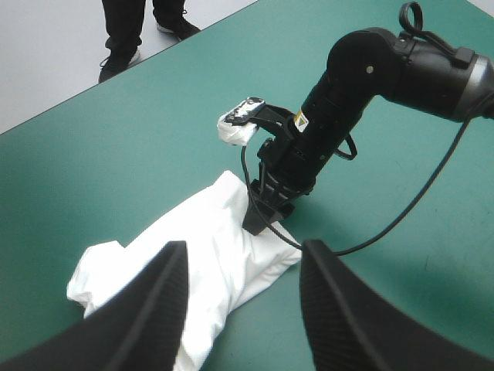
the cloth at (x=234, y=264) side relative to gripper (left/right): left
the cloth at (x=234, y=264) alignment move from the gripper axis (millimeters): 11 to the left / 210 down
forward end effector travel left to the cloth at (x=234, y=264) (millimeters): 300
